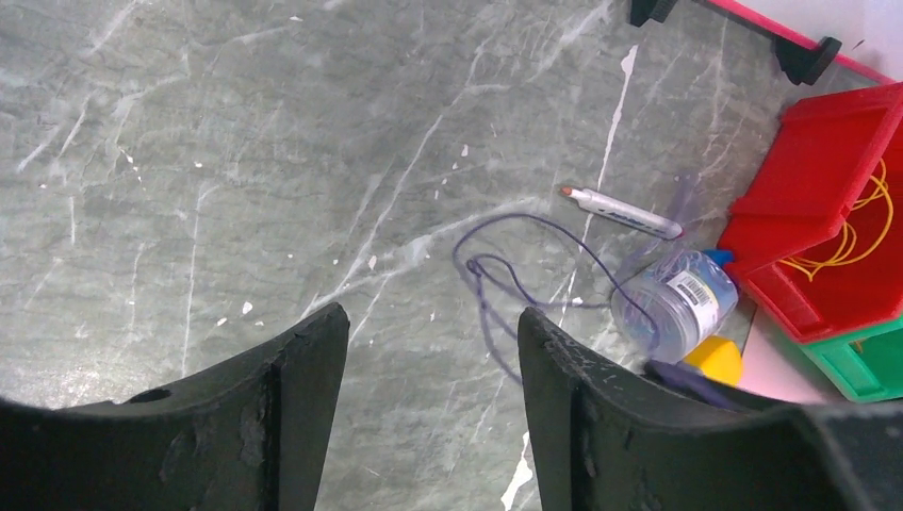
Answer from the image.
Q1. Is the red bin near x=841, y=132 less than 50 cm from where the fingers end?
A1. Yes.

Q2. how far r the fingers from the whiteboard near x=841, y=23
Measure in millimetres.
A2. 370 mm in a straight line.

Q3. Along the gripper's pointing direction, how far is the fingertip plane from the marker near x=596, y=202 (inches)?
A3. 5.3 in forward.

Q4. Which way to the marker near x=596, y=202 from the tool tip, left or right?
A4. Right, that's it.

